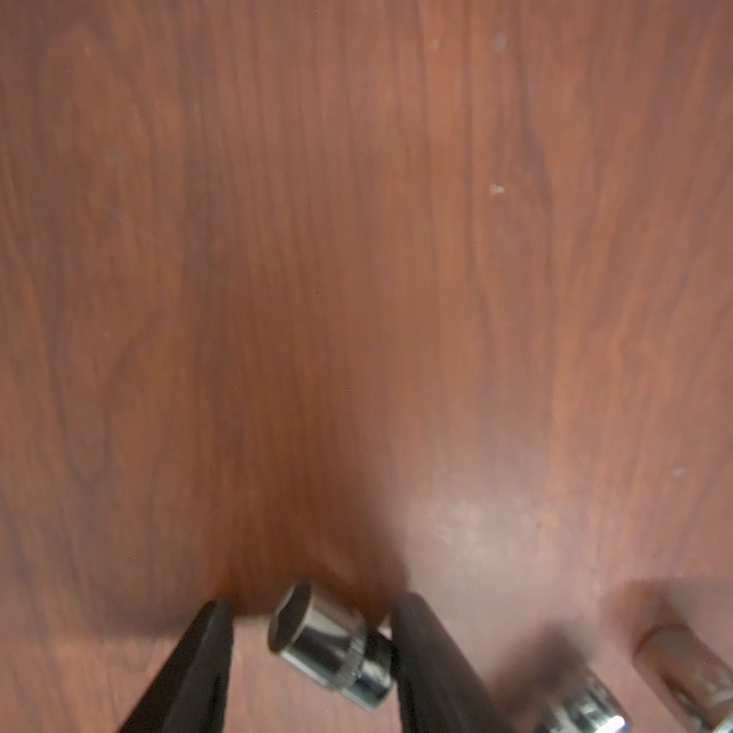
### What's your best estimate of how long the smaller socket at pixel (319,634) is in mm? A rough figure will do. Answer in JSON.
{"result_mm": 28}

